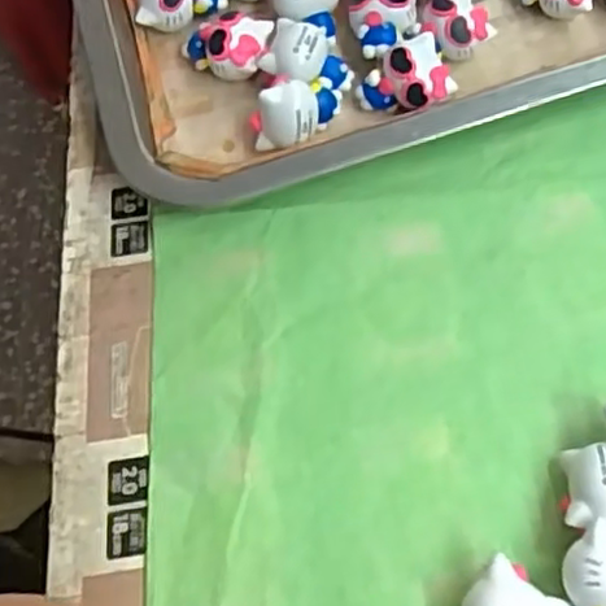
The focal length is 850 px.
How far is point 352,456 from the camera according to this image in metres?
0.27

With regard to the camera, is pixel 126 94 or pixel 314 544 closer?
pixel 314 544

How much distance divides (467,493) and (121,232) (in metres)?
0.14

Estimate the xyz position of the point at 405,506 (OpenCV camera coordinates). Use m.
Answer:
(0.031, 0.058, 0.261)

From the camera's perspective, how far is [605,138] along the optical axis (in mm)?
301

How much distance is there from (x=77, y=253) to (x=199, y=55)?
0.286 ft

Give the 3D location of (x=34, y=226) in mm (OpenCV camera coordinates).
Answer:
(-362, -109, 1184)

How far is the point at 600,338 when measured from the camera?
274mm

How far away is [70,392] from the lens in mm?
283

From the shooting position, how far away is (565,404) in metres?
0.27

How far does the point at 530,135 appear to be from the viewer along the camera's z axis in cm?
30.5

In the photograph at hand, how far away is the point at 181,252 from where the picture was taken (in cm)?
29.9

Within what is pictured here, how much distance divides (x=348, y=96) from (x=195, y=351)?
10.9cm

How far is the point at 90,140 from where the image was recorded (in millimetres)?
324

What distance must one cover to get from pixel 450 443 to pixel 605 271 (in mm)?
78

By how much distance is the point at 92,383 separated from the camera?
284 millimetres

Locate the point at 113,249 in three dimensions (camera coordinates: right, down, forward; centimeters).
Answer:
(-6.6, -2.0, 30.3)

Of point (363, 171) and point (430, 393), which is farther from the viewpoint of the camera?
point (363, 171)

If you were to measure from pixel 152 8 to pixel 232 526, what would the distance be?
0.624ft

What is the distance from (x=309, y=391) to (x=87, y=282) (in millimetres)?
86
